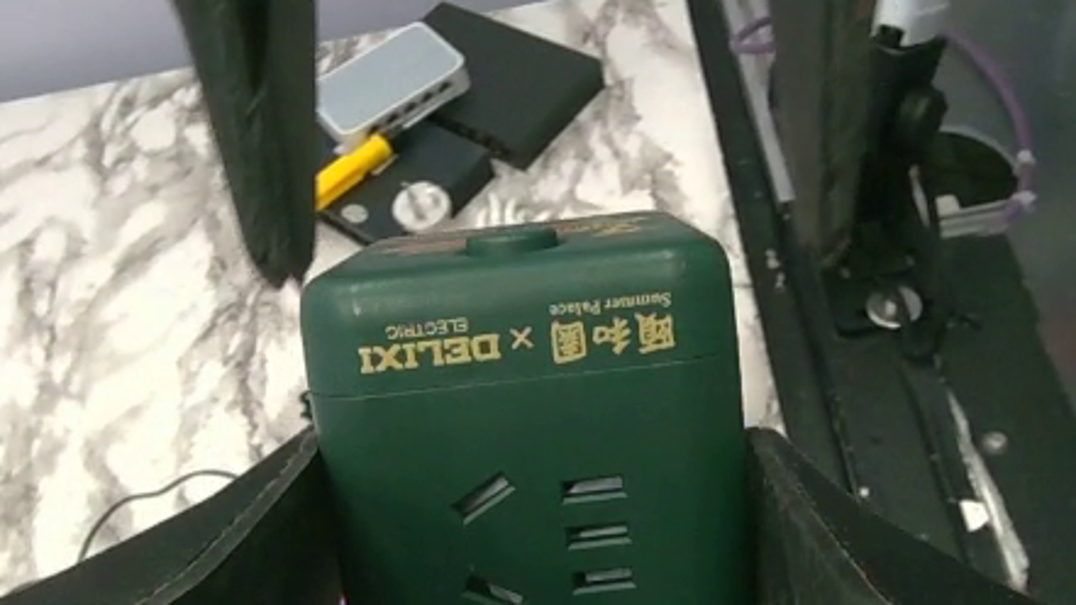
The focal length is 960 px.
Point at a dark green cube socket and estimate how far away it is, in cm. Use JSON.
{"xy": [525, 389], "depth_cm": 12.0}
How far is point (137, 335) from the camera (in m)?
0.643
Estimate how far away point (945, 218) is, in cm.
59.0
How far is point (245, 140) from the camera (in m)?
0.143
